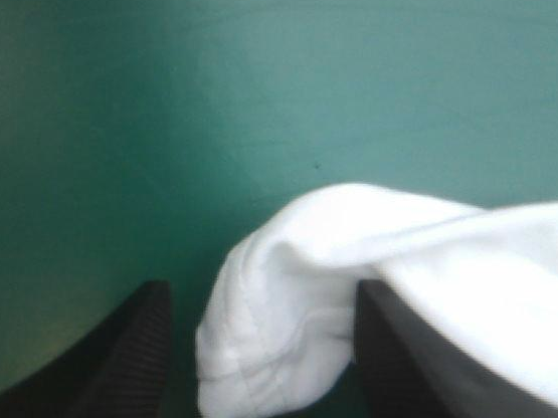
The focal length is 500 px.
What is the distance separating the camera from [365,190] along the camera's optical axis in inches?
5.24

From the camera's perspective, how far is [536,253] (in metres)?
0.13

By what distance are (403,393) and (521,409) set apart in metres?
0.02

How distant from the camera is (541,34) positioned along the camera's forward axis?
13.7 centimetres

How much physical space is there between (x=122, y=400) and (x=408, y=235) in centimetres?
7.7

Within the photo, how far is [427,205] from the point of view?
0.432ft

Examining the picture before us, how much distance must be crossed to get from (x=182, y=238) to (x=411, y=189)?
0.06 m

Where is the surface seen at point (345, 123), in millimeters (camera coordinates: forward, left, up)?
(137, -18, 24)

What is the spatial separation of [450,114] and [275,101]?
1.87 inches

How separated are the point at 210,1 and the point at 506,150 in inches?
3.59

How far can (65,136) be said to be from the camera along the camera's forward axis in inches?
5.45

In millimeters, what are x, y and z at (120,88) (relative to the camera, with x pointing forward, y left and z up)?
(139, 45, 34)

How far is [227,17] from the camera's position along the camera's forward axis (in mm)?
139

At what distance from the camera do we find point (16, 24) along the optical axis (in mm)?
140

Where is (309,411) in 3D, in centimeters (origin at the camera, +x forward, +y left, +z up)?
(13.7, -0.8, -5.4)

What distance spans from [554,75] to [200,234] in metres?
0.10

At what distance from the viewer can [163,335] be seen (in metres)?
0.11

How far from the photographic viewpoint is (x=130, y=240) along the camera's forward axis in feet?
0.45
